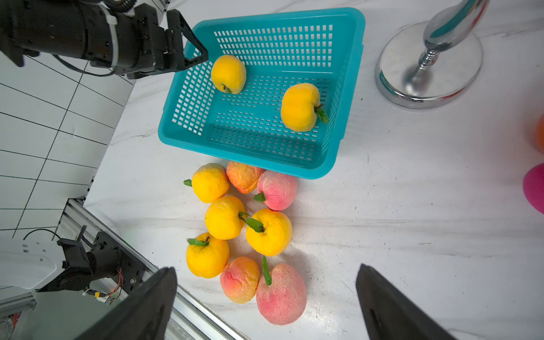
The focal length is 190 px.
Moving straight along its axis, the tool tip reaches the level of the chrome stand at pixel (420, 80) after 0.293 m.
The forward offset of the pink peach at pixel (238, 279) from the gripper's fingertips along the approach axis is 0.144 m.
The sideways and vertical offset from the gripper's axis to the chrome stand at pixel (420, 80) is 0.261 m right and 0.070 m up.
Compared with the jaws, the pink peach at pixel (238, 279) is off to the left.
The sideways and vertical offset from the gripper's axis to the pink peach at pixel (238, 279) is 0.045 m left and 0.204 m down.
